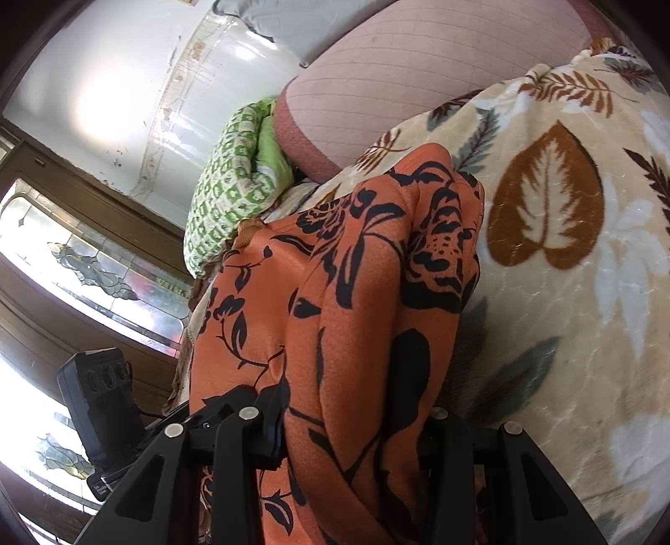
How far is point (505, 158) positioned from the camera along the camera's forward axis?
0.592 feet

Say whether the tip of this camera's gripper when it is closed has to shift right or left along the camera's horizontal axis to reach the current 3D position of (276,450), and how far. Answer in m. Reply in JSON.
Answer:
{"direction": "left", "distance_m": 0.021}

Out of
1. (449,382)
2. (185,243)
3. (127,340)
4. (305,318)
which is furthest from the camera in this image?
(127,340)

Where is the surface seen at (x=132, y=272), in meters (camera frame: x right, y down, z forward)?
(-0.946, -0.104, 0.890)

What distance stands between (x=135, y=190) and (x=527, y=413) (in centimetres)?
150.6

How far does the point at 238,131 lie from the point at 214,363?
2.026 feet

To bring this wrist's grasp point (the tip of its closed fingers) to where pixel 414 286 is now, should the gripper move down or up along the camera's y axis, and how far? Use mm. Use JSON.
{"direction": "up", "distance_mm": 39}

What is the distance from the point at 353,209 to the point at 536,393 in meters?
0.142

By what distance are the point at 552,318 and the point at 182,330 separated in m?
1.258

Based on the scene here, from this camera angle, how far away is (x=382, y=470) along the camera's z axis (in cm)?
6.7

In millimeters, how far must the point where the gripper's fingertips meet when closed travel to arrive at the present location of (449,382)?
79

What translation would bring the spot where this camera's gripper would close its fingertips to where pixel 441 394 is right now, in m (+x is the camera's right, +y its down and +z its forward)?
(0.067, 0.030, 0.024)

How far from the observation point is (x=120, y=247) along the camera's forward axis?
85.5 cm

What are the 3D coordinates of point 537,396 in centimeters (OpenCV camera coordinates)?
(11.4, 5.8, 10.6)

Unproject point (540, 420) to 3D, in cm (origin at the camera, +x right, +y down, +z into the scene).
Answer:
(11.3, 7.0, 9.8)

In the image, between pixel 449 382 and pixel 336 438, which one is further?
pixel 449 382

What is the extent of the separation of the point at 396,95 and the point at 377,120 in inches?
2.39

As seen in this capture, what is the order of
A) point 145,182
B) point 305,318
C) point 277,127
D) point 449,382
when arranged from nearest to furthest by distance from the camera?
1. point 305,318
2. point 449,382
3. point 277,127
4. point 145,182

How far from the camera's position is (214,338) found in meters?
0.173

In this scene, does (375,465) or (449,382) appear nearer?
(375,465)

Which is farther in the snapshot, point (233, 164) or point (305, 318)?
point (233, 164)

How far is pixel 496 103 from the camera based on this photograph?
0.688 ft

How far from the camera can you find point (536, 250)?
14.2 centimetres

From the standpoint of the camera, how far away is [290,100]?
41.9 cm

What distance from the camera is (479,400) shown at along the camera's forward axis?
0.133 meters

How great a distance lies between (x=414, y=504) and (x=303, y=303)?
0.273 ft

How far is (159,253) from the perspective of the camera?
1.002 m
